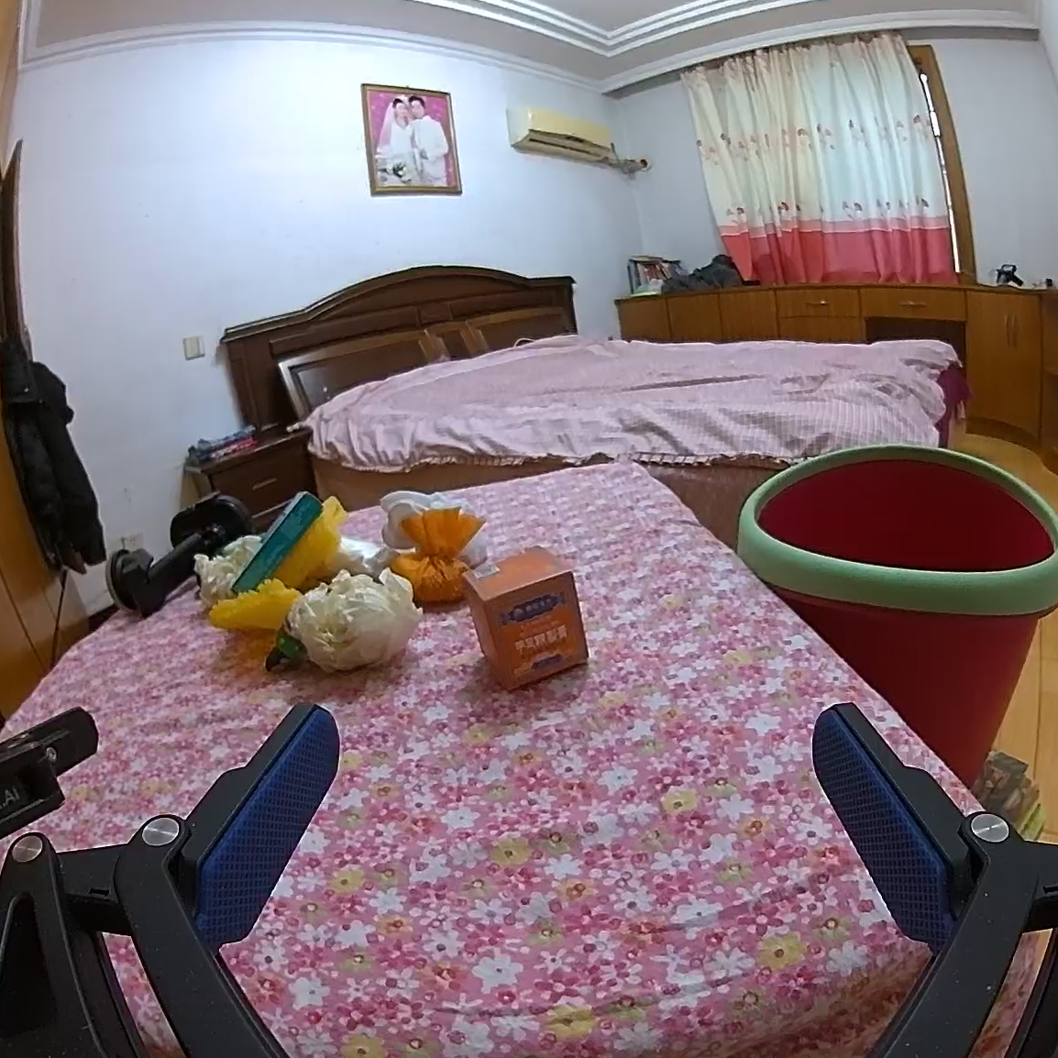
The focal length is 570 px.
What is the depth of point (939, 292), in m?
2.35
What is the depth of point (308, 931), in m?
0.14
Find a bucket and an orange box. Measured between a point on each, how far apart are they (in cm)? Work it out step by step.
Bucket: at (967, 584), depth: about 23.6 cm
Orange box: at (524, 597), depth: about 25.1 cm
Gap in the image plane: about 21.9 cm
Depth gap = 25.1 - 23.6 = 1.5 cm
Distance = sqrt(gap in the image plane^2 + depth gap^2) = sqrt(21.9^2 + 1.5^2) = 22.0 cm
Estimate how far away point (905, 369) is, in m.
1.26
